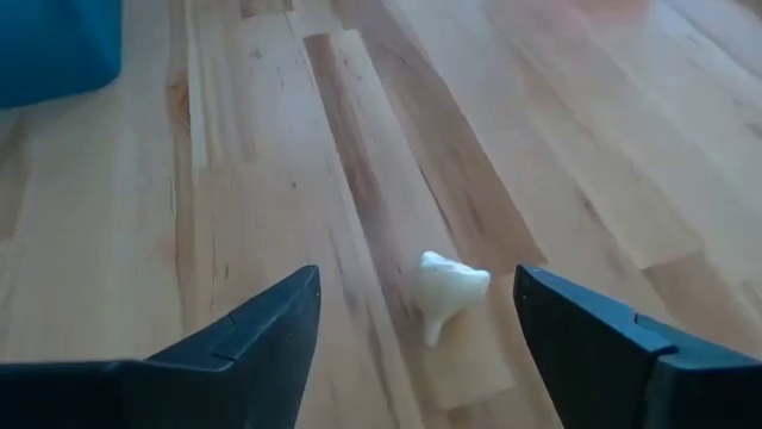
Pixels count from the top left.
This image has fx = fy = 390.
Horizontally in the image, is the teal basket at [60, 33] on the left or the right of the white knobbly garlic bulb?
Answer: left
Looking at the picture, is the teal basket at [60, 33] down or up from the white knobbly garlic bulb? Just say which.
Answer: up
